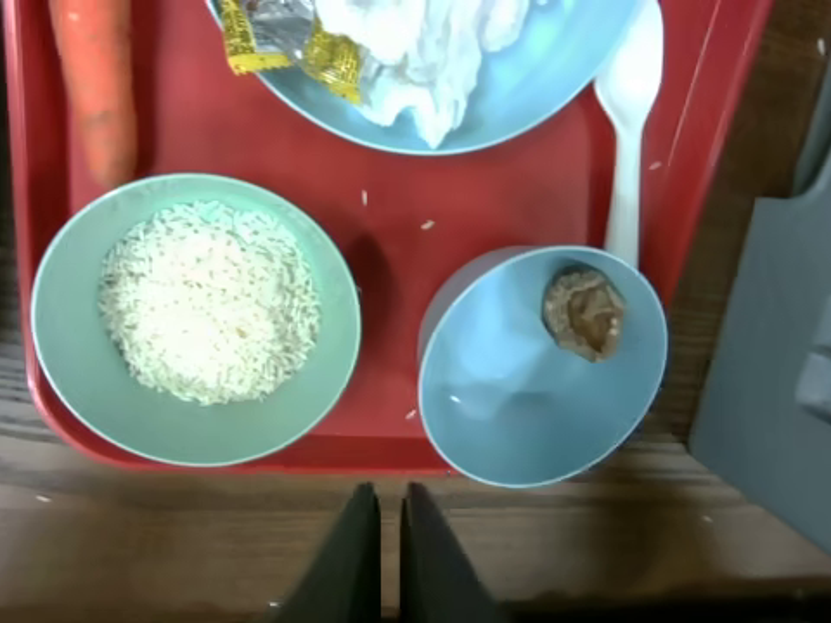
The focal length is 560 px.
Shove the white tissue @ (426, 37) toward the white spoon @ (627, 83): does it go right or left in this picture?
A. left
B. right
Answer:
B.
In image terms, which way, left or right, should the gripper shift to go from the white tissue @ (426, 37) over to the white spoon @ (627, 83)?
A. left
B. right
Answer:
B.
